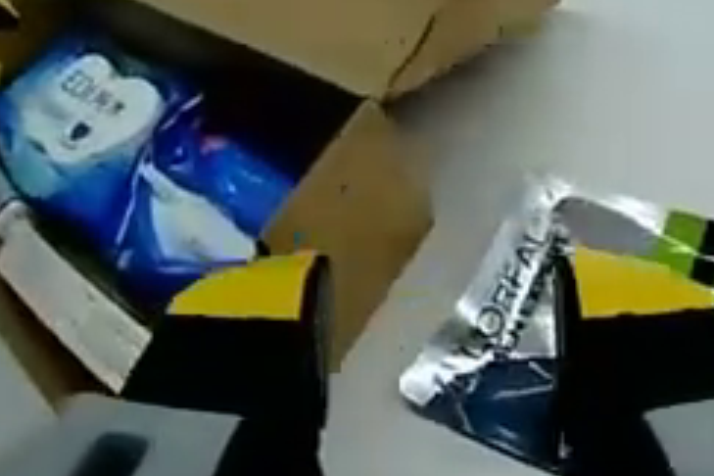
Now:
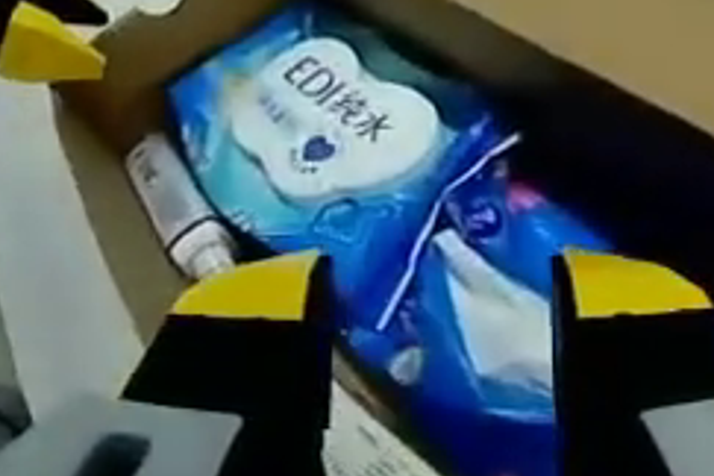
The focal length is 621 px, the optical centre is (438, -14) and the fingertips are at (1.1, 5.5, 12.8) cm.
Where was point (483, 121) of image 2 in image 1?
[180, 91]
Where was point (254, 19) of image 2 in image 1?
[41, 48]
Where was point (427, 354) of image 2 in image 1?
[135, 248]
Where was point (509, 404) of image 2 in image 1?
[173, 265]
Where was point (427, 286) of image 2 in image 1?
[139, 206]
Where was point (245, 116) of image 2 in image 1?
[36, 119]
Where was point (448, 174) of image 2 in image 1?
[155, 130]
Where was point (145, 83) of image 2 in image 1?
out of view
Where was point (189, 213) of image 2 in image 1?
[1, 196]
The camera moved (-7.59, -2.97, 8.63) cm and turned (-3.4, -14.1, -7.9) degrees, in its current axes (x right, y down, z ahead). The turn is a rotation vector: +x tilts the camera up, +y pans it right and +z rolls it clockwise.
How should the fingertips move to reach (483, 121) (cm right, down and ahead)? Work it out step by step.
Match in image 1: (180, 91)
Lens distortion: too large to triangulate
Depth by eye ≈ 22.5 cm
Right of the camera = (x - centre x) × depth / focal length = (483 - 438) × 22.5 / 621 = 1.6 cm
Down from the camera = (y - centre y) × depth / focal length = (121 - (-14)) × 22.5 / 621 = 4.9 cm
From the fingertips = (right, down, depth) - fingertips = (1.6, 4.9, 22.5) - (1.1, 5.5, 12.8) = (0.5, -0.6, 9.7) cm
Between the fingers? no
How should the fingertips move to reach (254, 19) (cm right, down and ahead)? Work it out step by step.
Match in image 1: (41, 48)
Lens distortion: noticeable, but triangulation still works here
Without the rotation = (41, 48) rotated by (3.4, 14.1, 7.9) degrees = (229, -33)
Disparity in y = -33 - 19 = -52 px
Pixels from centre = -33 - (-14) = -19 px
Depth = (focal length × move down - pixels from centre × move ahead) / disparity = (621 × (-2.97) - (-19) × 8.63) / (-52) = (-1844.37 - (-163.97)) / (-52) = -1680.4 / (-52) = 32.3 cm
Right of the camera ≈ -9.9 cm
Down from the camera ≈ 1.7 cm
From the fingertips = (right, down, depth) - fingertips = (-9.9, 1.7, 32.3) - (1.1, 5.5, 12.8) = (-11.0, -3.8, 19.5) cm
Between the fingers? no
